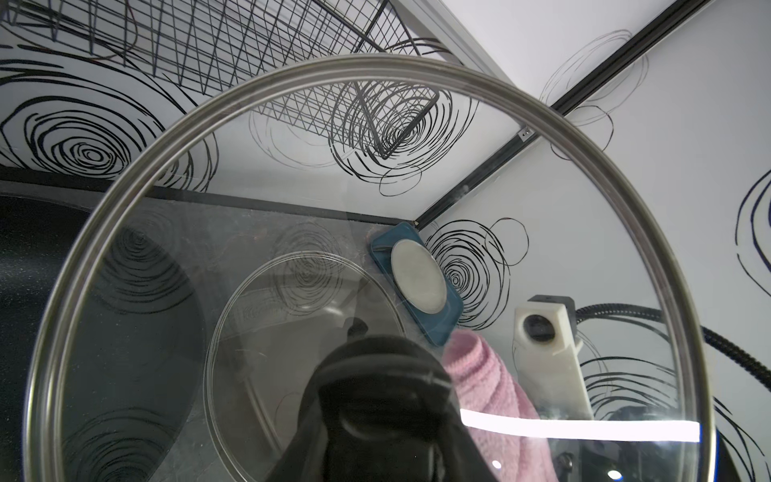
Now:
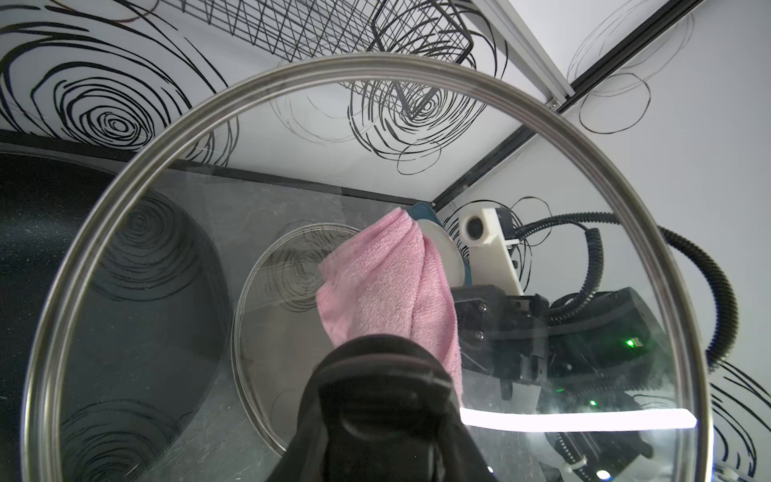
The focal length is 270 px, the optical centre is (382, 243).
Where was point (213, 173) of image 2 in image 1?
[192, 200]
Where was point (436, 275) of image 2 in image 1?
moved
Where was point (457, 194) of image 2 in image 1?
[438, 214]
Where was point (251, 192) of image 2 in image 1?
[230, 218]
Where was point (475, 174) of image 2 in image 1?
[455, 195]
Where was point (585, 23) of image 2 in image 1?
[551, 61]
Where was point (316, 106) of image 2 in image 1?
[296, 135]
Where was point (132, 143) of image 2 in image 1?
[107, 172]
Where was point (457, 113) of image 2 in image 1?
[436, 140]
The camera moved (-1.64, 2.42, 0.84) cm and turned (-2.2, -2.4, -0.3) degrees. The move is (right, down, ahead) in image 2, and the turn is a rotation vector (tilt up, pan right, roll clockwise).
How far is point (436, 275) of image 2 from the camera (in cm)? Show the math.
In image 1: it moved, so can't triangulate
Estimated depth ≈ 20.6 cm
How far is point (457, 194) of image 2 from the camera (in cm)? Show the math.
In image 1: (438, 214)
Lens distortion: small
Without the rotation = (438, 214) rotated by (2.2, 2.4, 0.3) degrees = (450, 203)
Parallax in y = 203 - 194 = 9 px, too small to triangulate
Estimated depth ≈ 84.8 cm
